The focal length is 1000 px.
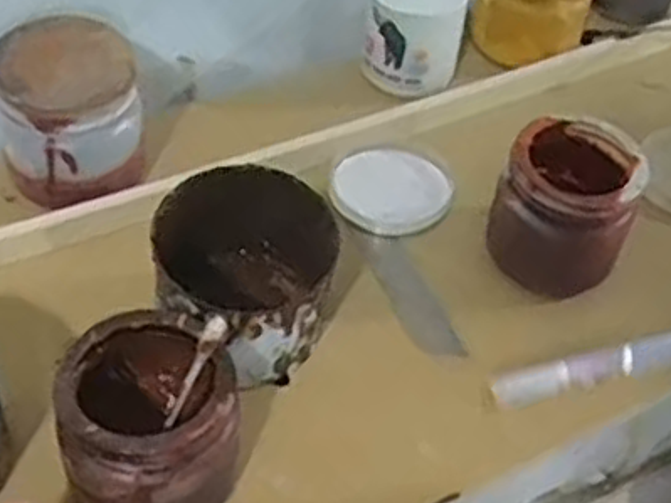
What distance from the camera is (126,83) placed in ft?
1.319

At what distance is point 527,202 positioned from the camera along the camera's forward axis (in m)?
0.384

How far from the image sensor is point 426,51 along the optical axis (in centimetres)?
46.7

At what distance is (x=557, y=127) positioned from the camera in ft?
1.329

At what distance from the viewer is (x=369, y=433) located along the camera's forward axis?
0.368 meters

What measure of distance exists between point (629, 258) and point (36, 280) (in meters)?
0.246

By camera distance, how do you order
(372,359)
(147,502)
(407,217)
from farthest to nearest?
1. (407,217)
2. (372,359)
3. (147,502)

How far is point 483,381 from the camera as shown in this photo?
380mm

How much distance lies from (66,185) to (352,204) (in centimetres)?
12.0

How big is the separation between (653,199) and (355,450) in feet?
0.625

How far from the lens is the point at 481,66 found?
51.4 centimetres

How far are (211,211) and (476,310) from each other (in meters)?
0.114

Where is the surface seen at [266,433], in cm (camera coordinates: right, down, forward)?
(-2.5, 6.6, 36.3)

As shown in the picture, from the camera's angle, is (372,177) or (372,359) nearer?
(372,359)

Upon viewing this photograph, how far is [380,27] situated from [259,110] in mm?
73

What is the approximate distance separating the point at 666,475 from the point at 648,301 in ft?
2.837

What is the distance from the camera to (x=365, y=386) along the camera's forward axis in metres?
0.382

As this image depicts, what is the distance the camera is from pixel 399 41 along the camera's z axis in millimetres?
464

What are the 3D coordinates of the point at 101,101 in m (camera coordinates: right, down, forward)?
(-0.091, -0.059, 0.397)

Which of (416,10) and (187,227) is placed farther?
(416,10)

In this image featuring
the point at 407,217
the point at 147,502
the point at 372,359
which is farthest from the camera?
the point at 407,217

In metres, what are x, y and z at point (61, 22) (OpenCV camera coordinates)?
(-0.109, -0.091, 0.405)

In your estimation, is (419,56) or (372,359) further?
(419,56)
